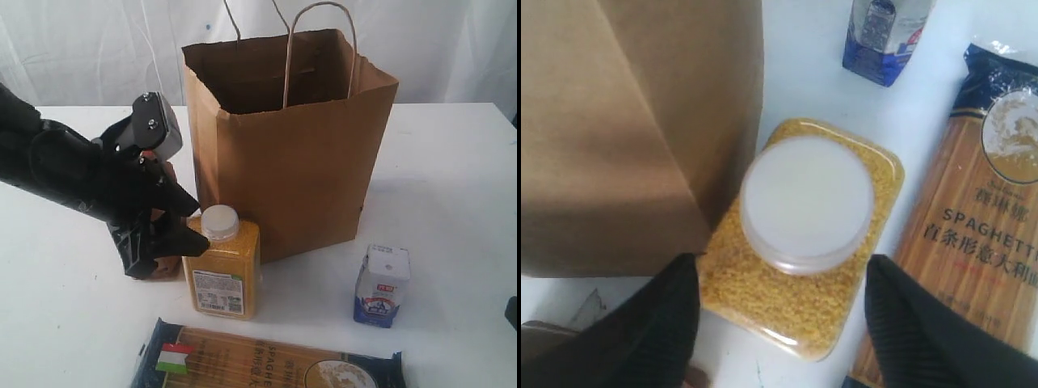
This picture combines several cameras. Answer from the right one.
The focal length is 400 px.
Gripper needs to face the cap at x=808, y=203. What's the shift across and up/down? Tell me briefly.
The move is 0.007 meters right and 0.023 meters up.
What is the forward (approach-axis) distance from the jaw tips to the cap at x=808, y=203? Tell me briefly.
About 0.006 meters, forward only.
If the hand keeps moving straight where it points, how far until the fingertips are level with the spaghetti pack at x=982, y=227? Tell me briefly.
That'd be 0.111 meters.
Exercise: find the lateral displacement from the fingertips to the spaghetti pack at x=982, y=227. Tell me briefly.
Close to 0.118 meters right.
